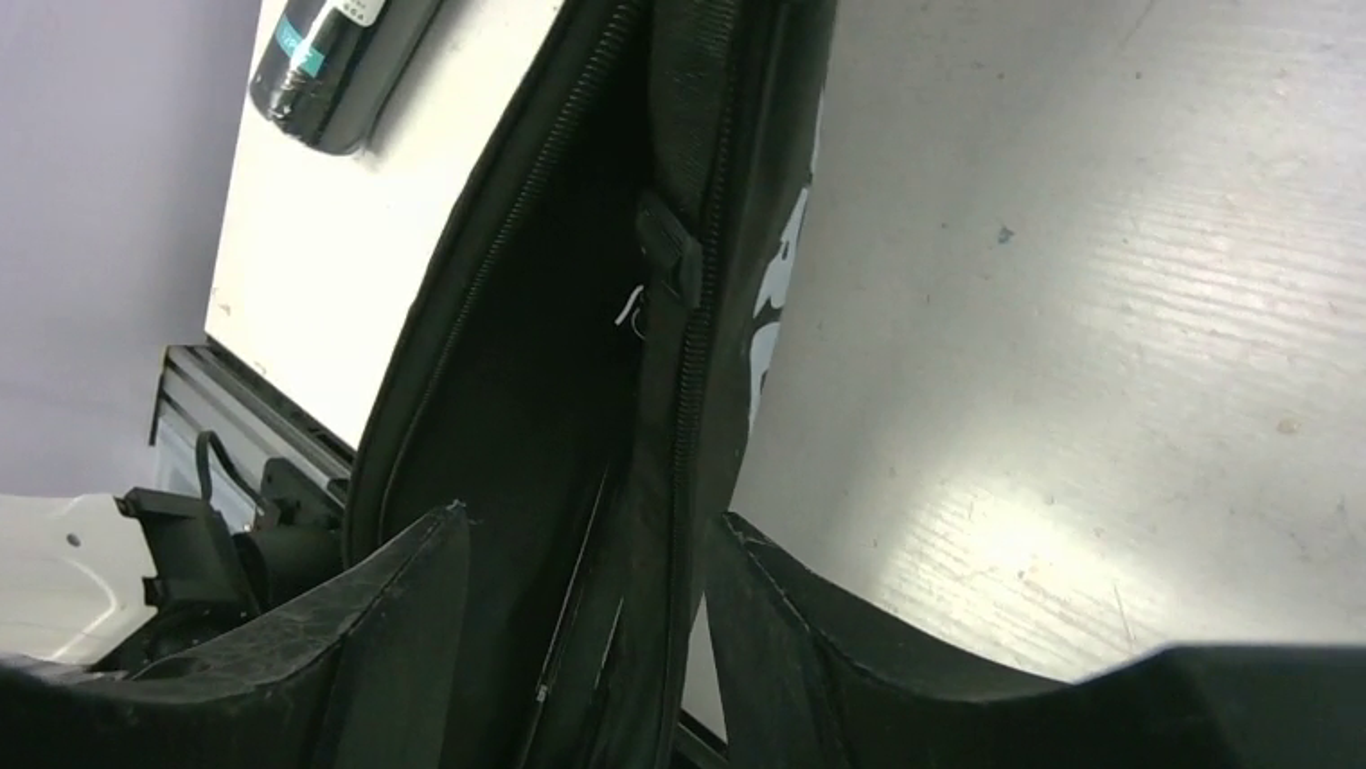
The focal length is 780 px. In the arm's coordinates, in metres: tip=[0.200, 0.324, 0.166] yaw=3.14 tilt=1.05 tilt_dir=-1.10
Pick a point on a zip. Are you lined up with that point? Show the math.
Zip: at (601, 63)
Where the gripper would land if lowered vertically: (876, 485)
Gap right in the image ≈ -0.006 m
Gap up in the image ≈ 0.096 m
Image right, in the arm's axes = (cos(yaw), sin(yaw)) = (cos(3.14), sin(3.14)) = (-1.000, 0.002)
Image up, in the arm's axes = (-sin(yaw), cos(yaw)) = (-0.002, -1.000)
Move = gap right × image right + gap up × image up = -0.006 × (-1.000, 0.002) + 0.096 × (-0.002, -1.000) = (0.006, -0.096) m
Goal = tip + move = (0.200, 0.324) + (0.006, -0.096) = (0.206, 0.228) m
Length of the move = √(0.006² + (-0.096)²) = 0.096 m
Lined up (within 0.02 m)? 0.096 ≥ 0.02, so no
